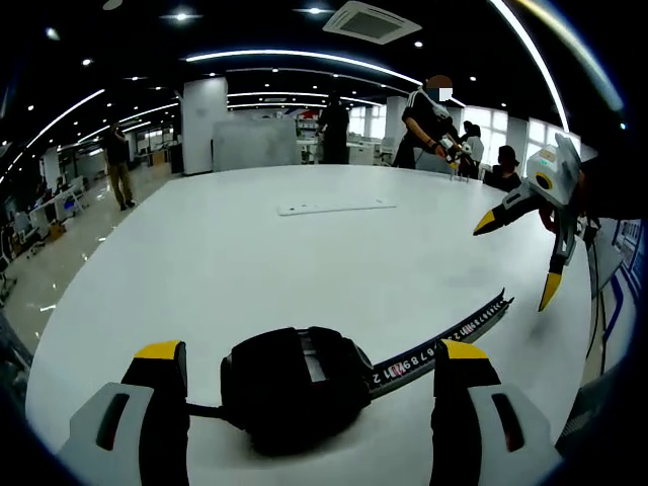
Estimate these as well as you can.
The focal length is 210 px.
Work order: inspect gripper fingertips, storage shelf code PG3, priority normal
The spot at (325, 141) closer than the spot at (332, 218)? No.
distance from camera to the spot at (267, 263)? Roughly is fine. The spot at (267, 263) sits about 29 centimetres away.
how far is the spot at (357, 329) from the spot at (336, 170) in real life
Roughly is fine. roughly 83 centimetres
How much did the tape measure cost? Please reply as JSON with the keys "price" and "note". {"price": null, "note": "The photo can't show what the tape measure cost."}
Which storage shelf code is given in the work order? The storage shelf code is PG3.
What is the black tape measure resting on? A white table
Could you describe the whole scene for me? A large white table fills the foreground, with a black tape measure lying on it between two yellow-tipped gripper fingers and a second yellow-tipped gripper reaching in from the right. Behind it is a wide office with a dark ceiling and long strip lights. Several people are standing or sitting around the room.
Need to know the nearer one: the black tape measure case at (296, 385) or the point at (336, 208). Pretty sure it's the black tape measure case.
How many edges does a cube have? Twelve edges
